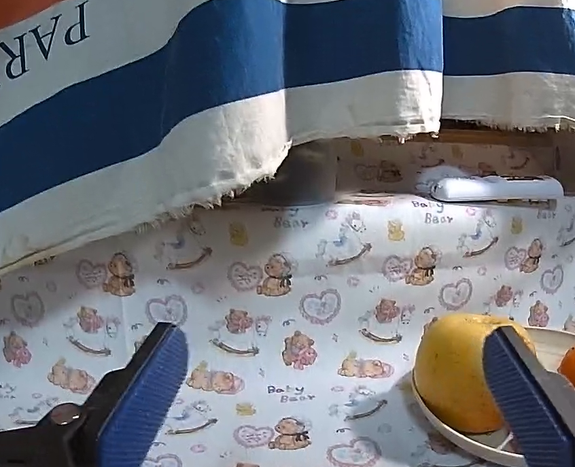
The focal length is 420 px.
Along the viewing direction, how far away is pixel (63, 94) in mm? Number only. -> 254
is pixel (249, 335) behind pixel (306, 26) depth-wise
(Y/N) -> Y
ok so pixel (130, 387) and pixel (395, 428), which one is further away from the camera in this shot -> pixel (395, 428)
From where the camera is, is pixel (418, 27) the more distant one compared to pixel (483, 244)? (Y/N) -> N
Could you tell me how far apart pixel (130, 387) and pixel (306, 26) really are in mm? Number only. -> 281
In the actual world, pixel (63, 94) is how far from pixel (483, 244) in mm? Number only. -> 379
